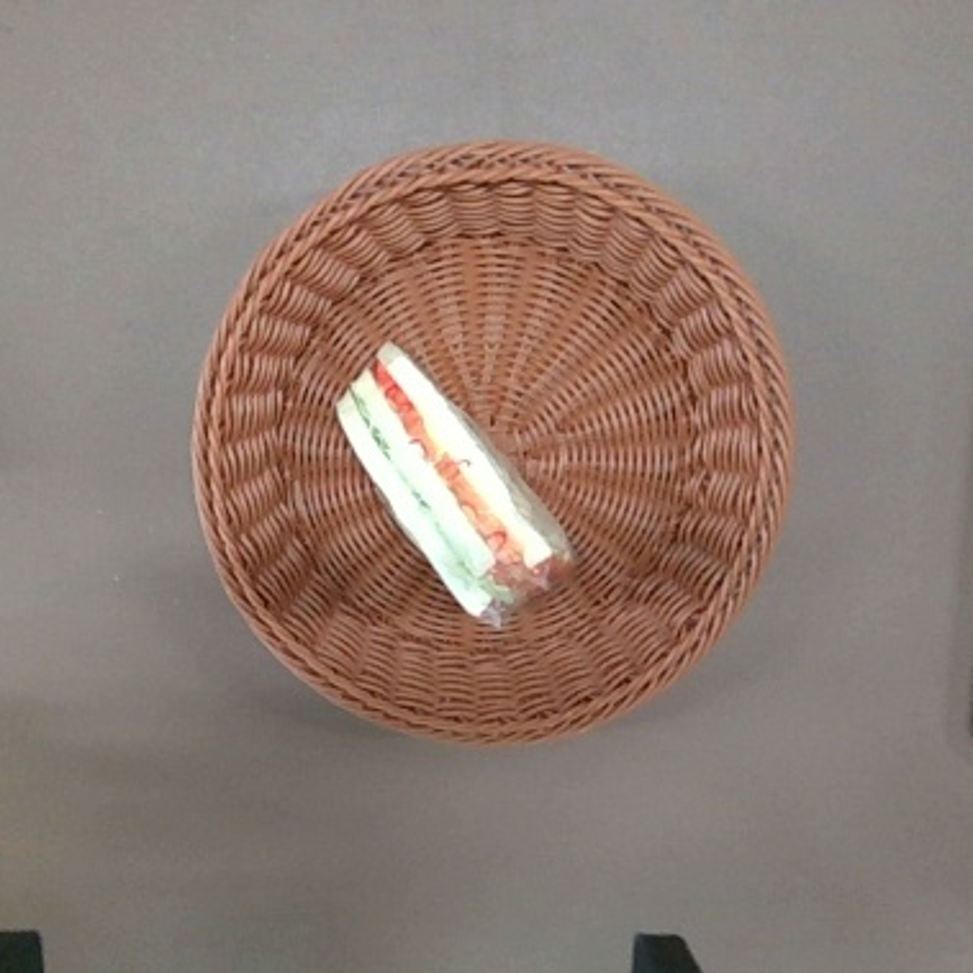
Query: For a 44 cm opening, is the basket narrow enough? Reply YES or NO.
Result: YES.
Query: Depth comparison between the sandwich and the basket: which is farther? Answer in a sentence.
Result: Seen from the camera, of the sandwich and the basket the further one is the basket.
